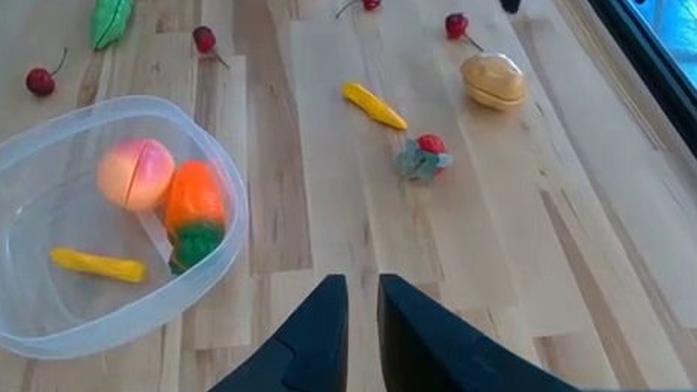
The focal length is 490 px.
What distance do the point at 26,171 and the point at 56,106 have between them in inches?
2.86

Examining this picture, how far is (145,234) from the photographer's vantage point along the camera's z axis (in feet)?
1.122

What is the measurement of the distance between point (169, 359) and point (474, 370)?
0.272 m

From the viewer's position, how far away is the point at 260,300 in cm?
32.0

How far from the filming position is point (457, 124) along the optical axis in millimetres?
424

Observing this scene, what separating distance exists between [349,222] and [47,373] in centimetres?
21.8

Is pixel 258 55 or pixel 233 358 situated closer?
pixel 233 358

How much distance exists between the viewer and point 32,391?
27.6 cm

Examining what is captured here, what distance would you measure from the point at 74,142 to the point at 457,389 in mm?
410

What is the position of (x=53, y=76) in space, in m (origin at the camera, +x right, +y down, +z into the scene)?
(-0.269, -0.109, 0.431)

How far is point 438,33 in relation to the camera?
1.622 ft

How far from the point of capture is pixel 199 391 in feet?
0.930

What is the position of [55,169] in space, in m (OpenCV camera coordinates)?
(-0.230, -0.021, 0.369)

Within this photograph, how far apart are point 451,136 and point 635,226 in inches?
5.99

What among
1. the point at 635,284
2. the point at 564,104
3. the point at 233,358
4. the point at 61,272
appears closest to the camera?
the point at 233,358

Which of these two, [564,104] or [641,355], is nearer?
[641,355]

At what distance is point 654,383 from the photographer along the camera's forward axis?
30.6 cm

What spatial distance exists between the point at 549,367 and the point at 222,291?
214mm

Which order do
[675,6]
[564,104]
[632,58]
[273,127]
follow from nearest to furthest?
[273,127] → [564,104] → [632,58] → [675,6]

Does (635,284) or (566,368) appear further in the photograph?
(635,284)

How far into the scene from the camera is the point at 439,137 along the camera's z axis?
1.355ft

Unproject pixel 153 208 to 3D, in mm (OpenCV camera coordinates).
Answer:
(-135, 9, 329)

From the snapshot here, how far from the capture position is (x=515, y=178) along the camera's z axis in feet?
1.290
